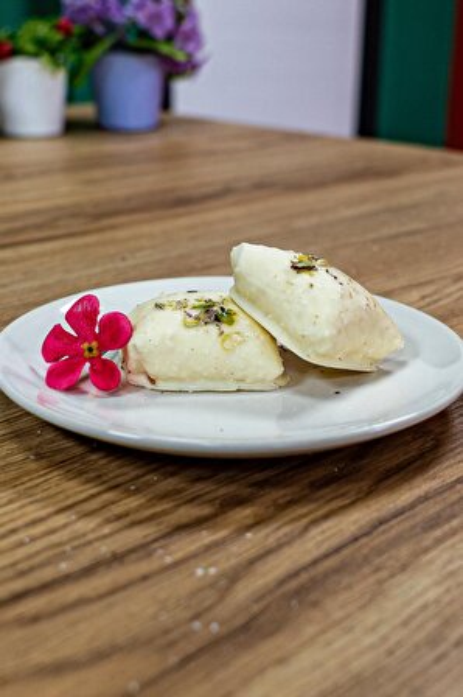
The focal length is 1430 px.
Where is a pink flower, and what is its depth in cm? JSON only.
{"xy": [86, 346], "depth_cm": 56.6}
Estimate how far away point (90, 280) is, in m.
0.772
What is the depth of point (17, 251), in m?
0.838
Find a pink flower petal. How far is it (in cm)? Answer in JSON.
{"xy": [84, 316], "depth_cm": 57.8}
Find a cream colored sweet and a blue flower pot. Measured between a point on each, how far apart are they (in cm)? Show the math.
Cream colored sweet: pixel (313, 308), depth ≈ 55.5 cm
Blue flower pot: pixel (128, 91), depth ≈ 134.8 cm
Difference across the image ≈ 26.0 cm
Depth difference = 134.8 - 55.5 = 79.3 cm
Distance = √(difference across the image² + depth difference²) = √(26.0² + 79.3²) = 83.5 cm
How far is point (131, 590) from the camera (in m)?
0.464
